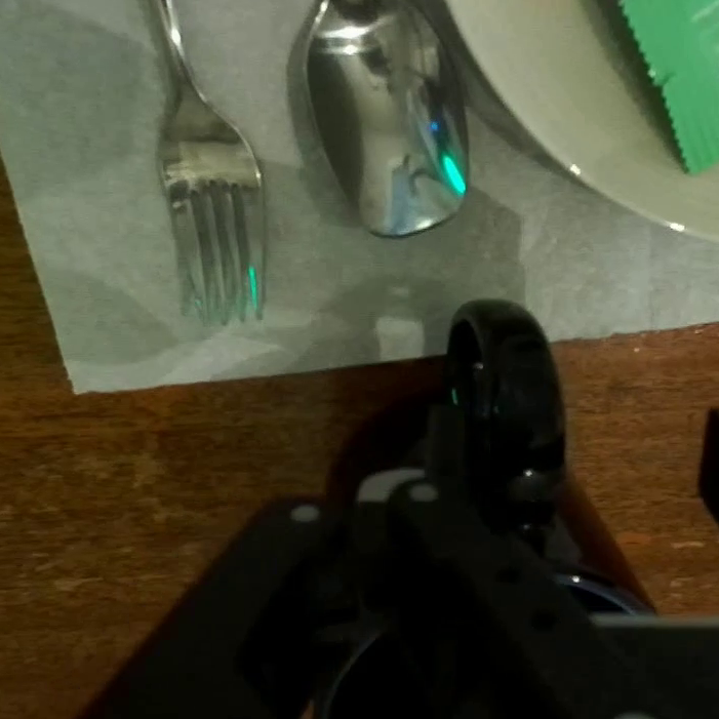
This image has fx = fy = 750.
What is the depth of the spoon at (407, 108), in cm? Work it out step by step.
Physical size: about 3.7 cm
Edges: (317, 127), (462, 97)
Apparent size = sqrt((462 - 317)^2 + (127 - 97)^2) = 148 px
Depth = focal length * physical size / apparent size = 750 * 3.7 / 148 = 18.8 cm
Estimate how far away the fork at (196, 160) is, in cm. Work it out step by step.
Physical size: about 2.4 cm
Edges: (160, 166), (252, 152)
Apparent size = sqrt((252 - 160)^2 + (166 - 152)^2) = 93 px
Depth = focal length * physical size / apparent size = 750 * 2.4 / 93 = 19.4 cm
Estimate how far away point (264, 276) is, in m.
0.206
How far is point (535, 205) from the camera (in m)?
0.217
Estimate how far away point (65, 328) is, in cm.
21.4
